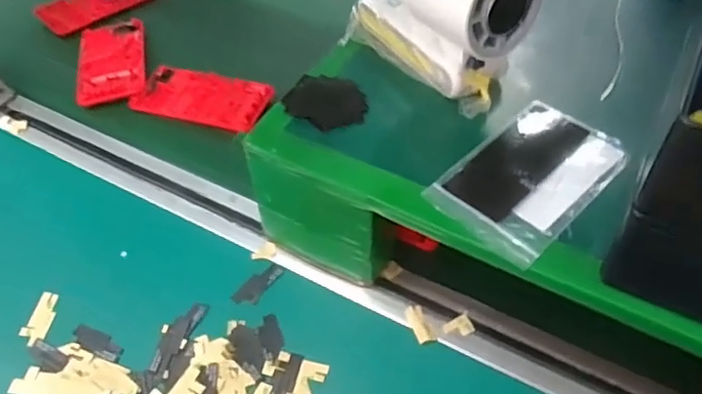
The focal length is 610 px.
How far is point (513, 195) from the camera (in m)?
0.34
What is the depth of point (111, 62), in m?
0.58
